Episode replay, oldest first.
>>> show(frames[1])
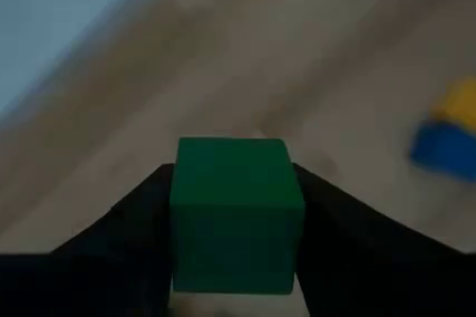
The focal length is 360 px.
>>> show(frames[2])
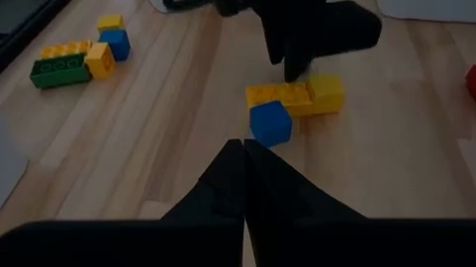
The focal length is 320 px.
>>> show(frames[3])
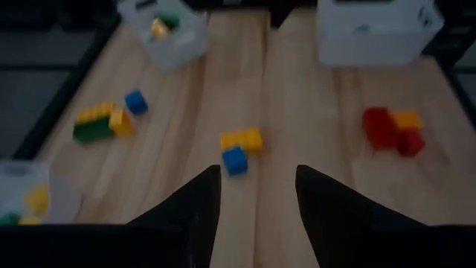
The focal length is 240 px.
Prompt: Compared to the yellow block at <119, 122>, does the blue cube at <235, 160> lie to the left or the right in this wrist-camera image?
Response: Right

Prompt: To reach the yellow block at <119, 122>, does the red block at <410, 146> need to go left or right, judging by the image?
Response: Left

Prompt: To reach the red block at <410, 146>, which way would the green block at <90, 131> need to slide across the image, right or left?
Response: Right

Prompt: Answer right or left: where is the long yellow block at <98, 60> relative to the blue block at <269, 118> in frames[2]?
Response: Left

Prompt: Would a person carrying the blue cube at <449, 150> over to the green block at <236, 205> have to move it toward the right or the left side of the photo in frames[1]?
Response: Left

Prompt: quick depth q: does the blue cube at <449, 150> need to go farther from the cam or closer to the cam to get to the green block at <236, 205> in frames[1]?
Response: Closer

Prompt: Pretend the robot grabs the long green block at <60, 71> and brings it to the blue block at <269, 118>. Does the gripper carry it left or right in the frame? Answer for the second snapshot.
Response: Right

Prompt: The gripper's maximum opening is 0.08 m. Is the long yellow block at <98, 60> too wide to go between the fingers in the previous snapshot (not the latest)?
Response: No

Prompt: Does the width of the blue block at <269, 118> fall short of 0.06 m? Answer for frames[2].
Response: Yes

